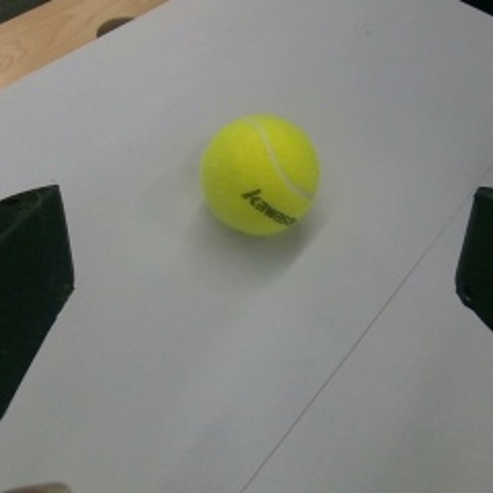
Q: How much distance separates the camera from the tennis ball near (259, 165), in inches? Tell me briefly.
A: The camera is separated from the tennis ball near (259, 165) by 8.7 in.
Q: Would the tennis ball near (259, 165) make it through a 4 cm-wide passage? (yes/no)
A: No
